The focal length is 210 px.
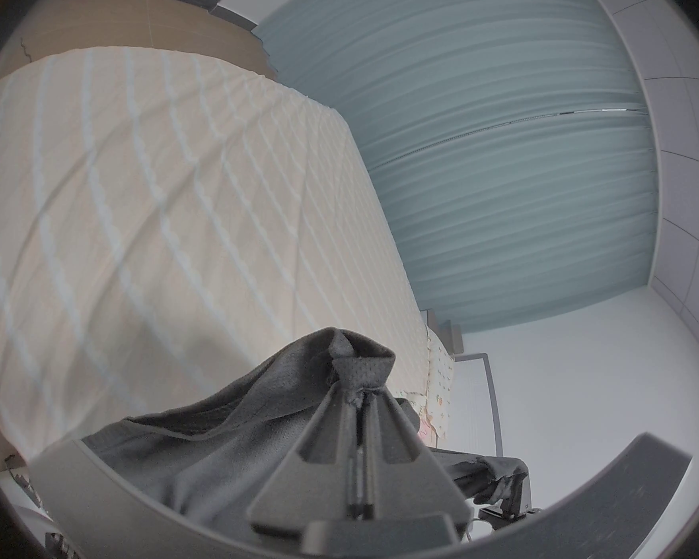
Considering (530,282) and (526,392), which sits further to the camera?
(530,282)

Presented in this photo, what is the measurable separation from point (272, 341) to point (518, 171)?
167.0cm

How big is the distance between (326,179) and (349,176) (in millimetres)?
239

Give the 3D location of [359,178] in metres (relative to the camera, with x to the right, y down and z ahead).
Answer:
(0.044, -0.490, 0.938)

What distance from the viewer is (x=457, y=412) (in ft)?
3.992

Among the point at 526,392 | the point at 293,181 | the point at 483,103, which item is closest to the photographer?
the point at 293,181

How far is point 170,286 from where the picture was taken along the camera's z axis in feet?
0.681

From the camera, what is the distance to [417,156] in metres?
1.227

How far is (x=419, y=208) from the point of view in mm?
1415

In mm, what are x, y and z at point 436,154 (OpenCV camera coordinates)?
(574, -838, 1181)

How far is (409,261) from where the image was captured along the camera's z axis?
165.7 centimetres

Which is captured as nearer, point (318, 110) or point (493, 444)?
point (318, 110)

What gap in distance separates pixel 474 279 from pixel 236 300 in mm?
1752

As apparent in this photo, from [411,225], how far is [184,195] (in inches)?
58.10

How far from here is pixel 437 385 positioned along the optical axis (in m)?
1.139

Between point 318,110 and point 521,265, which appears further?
point 521,265

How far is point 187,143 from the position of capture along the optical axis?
239 millimetres

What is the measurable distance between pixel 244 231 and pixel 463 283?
171.9 centimetres

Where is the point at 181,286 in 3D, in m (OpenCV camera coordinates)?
(-0.214, 0.009, 0.221)

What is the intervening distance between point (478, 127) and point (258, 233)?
1480 millimetres

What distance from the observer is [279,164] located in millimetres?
439

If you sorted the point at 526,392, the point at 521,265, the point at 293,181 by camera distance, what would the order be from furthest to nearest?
the point at 521,265 → the point at 526,392 → the point at 293,181

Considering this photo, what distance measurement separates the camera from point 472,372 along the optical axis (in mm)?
1427
